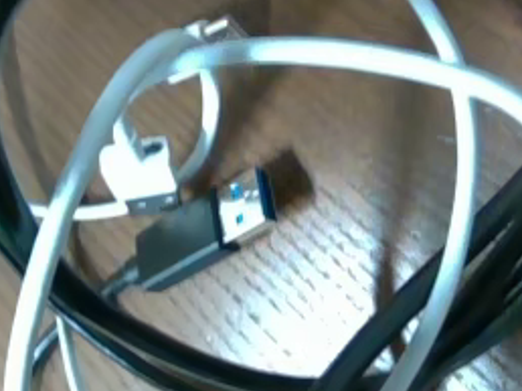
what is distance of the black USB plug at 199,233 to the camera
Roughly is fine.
About 0.14 metres.
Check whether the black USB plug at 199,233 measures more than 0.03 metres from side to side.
No.
